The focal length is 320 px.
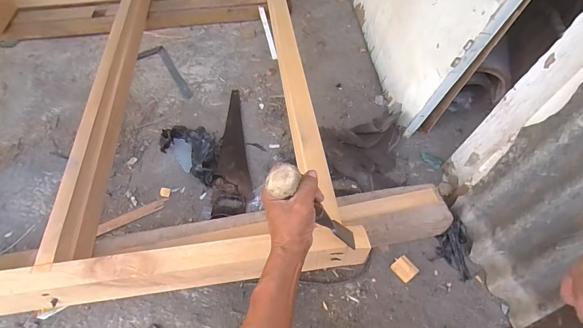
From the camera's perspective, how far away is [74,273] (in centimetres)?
54.6

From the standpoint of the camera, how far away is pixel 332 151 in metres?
0.914

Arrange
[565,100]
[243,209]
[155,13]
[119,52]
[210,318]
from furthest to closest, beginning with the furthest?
[155,13] → [119,52] → [243,209] → [210,318] → [565,100]

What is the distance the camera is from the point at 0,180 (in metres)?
0.911

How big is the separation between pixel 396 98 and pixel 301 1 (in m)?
0.681

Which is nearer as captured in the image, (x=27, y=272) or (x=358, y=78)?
(x=27, y=272)

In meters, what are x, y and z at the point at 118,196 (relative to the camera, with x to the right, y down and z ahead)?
(-0.472, 0.088, 0.867)

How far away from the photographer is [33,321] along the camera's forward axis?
2.215ft

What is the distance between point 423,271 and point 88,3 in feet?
5.125

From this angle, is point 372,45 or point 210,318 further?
point 372,45

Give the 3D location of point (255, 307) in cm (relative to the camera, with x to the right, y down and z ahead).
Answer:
(-4.2, 16.8, 36.9)

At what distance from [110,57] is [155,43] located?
346 mm

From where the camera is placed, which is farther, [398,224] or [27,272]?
[398,224]

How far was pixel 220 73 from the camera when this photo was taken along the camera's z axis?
1.124 meters

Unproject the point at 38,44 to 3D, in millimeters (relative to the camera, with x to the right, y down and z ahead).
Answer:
(-960, -452, 1214)

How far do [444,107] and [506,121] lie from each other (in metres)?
0.189

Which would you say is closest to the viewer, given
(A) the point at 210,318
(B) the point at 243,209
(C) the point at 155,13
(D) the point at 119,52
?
(A) the point at 210,318

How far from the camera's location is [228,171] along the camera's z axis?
0.894 m

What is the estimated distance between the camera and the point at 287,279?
1.296 ft

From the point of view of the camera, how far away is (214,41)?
3.967 feet

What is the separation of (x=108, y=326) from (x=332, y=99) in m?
0.850

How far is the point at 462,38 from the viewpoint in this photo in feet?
2.327

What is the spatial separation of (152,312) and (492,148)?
2.706ft
